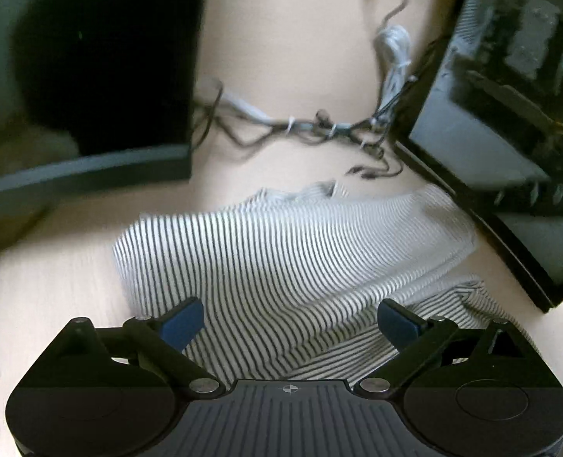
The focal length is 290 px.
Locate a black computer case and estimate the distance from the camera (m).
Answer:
(513, 103), 0.254 m

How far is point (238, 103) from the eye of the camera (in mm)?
318

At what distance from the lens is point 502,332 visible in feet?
0.23

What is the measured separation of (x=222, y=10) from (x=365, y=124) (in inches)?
10.64

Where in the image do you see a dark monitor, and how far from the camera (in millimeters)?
[94,72], 93 millimeters

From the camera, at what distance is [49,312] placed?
0.504 feet

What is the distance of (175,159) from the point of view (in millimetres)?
133

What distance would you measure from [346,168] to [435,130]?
15.4cm

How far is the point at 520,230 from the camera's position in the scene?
27.4cm

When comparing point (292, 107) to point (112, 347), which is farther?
point (292, 107)

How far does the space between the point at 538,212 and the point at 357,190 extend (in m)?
0.24

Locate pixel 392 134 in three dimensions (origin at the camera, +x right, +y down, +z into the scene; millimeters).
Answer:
(181, -155, 432)

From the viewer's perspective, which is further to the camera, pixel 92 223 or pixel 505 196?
pixel 505 196

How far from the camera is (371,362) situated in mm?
176

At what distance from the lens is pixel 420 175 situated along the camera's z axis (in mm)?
397

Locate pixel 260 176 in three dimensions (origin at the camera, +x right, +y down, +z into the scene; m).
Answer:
(-0.023, -0.057, 0.312)

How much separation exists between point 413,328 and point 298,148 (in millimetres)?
306

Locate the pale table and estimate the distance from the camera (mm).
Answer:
(48, 286), 167 mm

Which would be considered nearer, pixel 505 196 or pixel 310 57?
pixel 505 196

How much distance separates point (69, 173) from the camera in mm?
115
